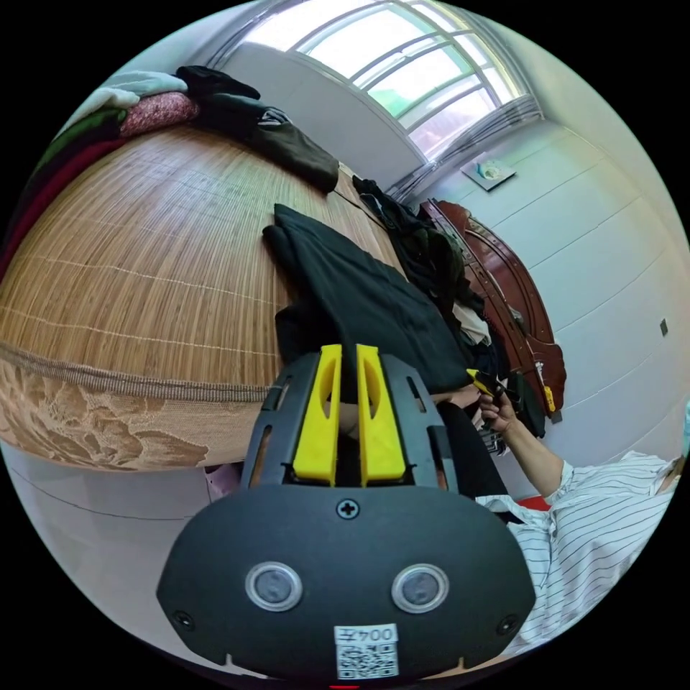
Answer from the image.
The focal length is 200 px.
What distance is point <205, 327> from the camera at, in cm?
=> 17.7
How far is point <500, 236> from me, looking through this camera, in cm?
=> 150.3
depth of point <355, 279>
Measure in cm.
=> 38.7
